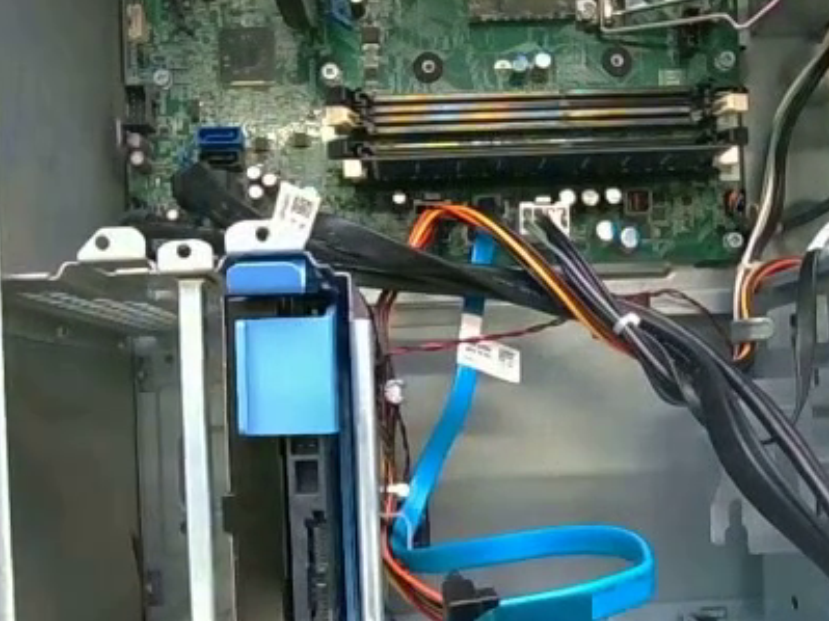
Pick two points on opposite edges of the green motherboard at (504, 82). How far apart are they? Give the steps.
Actual span: about 24.3 cm
Endpoints: (127, 82), (740, 82)
Span in the image = 740 - 127 = 613 px
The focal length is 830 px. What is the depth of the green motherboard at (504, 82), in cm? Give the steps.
Distance = focal length * actual span / span in the image = 830 * 24.3 / 613 = 32.9 cm
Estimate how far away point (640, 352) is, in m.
0.268
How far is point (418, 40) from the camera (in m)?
0.325
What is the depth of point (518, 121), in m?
0.316
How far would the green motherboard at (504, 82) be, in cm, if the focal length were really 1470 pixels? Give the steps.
Distance = focal length * actual span / span in the image = 1470 * 24.3 / 613 = 58.3 cm
